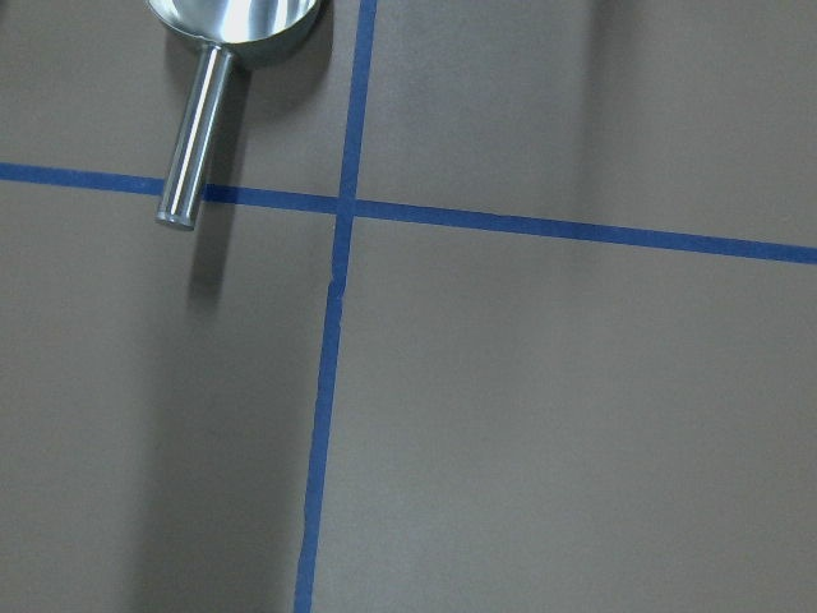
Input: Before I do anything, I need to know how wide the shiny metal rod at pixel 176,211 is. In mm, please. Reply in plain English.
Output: I'd estimate 15 mm.
